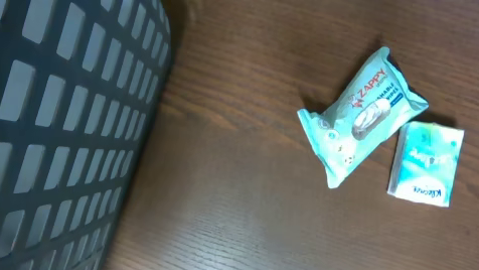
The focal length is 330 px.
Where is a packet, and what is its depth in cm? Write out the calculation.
Location: (377, 104)
Edges: (314, 151), (406, 81)
Size in pixels = sqrt((406 - 314)^2 + (151 - 81)^2) = 116 px
Actual size ≈ 10.5 cm
Depth = focal length * actual size / size in pixels = 330 * 10.5 / 116 = 29.9 cm
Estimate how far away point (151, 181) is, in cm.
35.5
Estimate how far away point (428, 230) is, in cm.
33.5
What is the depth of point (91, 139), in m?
0.23
